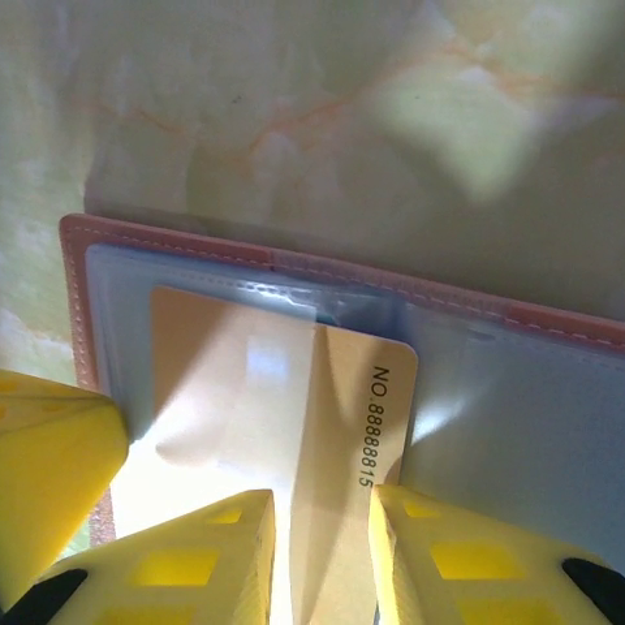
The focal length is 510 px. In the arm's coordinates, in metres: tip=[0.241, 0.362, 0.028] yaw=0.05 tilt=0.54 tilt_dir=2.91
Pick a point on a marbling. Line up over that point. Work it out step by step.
Marbling: pixel (468, 143)
Spot straight below the gripper: (347, 484)
Error right in the picture ~ 0.019 m
Error up in the picture ~ 0.064 m
Picture right, in the arm's axes = (cos(yaw), sin(yaw)) = (cos(0.05), sin(0.05)) = (0.999, 0.050)
Picture up, in the arm's axes = (-sin(yaw), cos(yaw)) = (-0.050, 0.999)
Move = error right * picture right + error up * picture up = 0.019 * (0.999, 0.050) + 0.064 * (-0.050, 0.999) = (0.016, 0.065) m
New position = tip + move = (0.241, 0.362) + (0.016, 0.065) = (0.257, 0.427) m
Length of the move = sqrt(0.016**2 + 0.065**2) = 0.067 m
Already lined up (within 0.02 m)? 0.067 >= 0.02, so no
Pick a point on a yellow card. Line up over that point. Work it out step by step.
Yellow card: pixel (285, 430)
Spot straight below the gripper: (347, 484)
Error right in the picture ~ -0.014 m
Error up in the picture ~ 0.009 m
Picture right, in the arm's axes = (cos(yaw), sin(yaw)) = (cos(0.05), sin(0.05)) = (0.999, 0.050)
Picture up, in the arm's axes = (-sin(yaw), cos(yaw)) = (-0.050, 0.999)
Move = error right * picture right + error up * picture up = -0.014 * (0.999, 0.050) + 0.009 * (-0.050, 0.999) = (-0.014, 0.008) m
New position = tip + move = (0.241, 0.362) + (-0.014, 0.008) = (0.227, 0.370) m
Length of the move = sqrt((-0.014)**2 + 0.008**2) = 0.016 m
Already lined up (within 0.02 m)? 0.016 < 0.02, so yes
